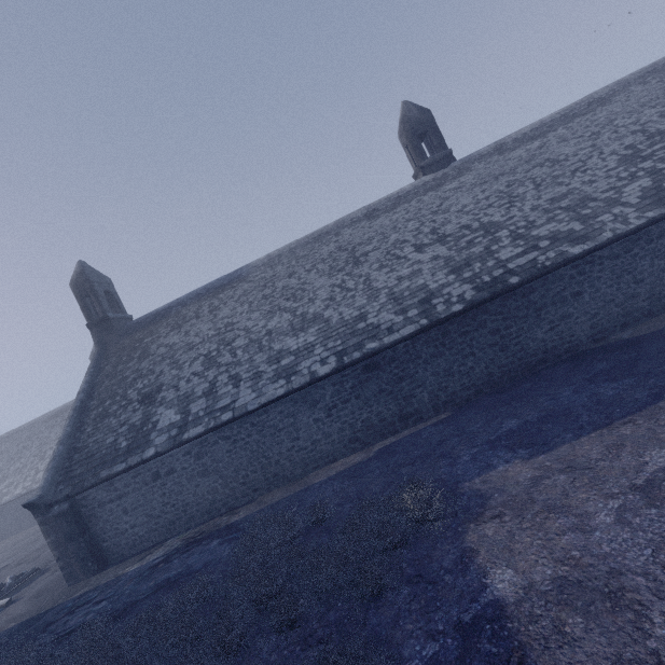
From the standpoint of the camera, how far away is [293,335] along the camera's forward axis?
13.2 metres

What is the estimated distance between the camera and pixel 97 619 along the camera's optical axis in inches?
328

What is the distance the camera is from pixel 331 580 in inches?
222

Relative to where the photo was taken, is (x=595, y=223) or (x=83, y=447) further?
(x=83, y=447)

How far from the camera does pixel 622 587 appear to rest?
12.8 feet

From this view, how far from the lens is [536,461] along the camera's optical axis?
22.2 ft

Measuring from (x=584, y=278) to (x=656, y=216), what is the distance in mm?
2802

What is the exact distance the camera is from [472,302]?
11145 mm

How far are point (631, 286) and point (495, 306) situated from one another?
4.30 m

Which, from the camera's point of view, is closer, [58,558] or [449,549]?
[449,549]

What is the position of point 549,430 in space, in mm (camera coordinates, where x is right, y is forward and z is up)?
(4802, 7618, -2178)

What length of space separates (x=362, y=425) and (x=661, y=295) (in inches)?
411

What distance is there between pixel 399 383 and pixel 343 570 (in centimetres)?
636

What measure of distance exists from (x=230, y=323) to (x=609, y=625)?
14160 millimetres

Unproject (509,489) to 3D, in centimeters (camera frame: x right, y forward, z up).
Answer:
(327, 636, -292)

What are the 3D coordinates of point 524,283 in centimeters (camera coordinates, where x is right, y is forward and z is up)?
(614, 1101, 155)

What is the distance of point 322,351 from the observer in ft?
39.8

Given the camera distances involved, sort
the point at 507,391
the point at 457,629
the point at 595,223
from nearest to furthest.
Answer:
1. the point at 457,629
2. the point at 507,391
3. the point at 595,223

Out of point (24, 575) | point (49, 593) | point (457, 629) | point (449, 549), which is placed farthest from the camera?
point (24, 575)

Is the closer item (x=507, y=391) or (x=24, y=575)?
(x=507, y=391)

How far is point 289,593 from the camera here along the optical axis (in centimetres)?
608

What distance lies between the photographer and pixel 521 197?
13936 mm

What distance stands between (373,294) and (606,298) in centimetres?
754
